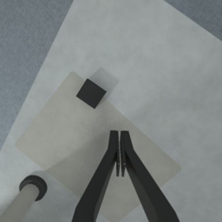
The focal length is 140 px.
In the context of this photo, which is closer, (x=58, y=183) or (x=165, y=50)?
(x=165, y=50)

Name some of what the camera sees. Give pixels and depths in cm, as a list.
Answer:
- box [91, 93]: 36.8 cm

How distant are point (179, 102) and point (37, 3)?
1.368 meters

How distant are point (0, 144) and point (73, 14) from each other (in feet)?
5.216

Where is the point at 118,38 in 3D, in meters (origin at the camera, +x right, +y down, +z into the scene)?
(0.020, -0.190, 0.357)

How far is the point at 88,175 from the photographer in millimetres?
445

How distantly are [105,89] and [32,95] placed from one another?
0.720 feet

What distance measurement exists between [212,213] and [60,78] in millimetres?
646

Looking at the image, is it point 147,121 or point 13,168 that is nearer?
point 147,121

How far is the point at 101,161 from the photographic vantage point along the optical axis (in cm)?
10.0

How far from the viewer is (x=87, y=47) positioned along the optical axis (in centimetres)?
36.3

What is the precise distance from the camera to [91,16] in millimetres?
348

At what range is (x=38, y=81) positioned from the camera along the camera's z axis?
386 mm

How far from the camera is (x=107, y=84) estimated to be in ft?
1.254

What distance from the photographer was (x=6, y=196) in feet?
1.562

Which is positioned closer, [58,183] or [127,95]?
[127,95]

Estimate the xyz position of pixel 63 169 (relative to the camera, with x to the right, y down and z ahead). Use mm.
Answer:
(-159, 194, 444)

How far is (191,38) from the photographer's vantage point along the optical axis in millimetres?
352
